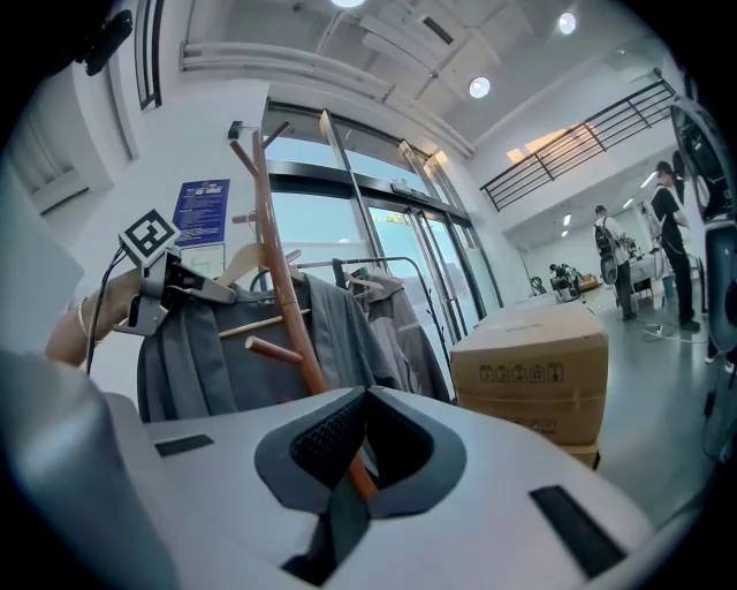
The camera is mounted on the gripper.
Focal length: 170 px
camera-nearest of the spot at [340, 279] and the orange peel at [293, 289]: not visible
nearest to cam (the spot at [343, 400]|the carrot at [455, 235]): not in view
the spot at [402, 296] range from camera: 80.8 centimetres
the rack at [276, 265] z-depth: 26.9 centimetres
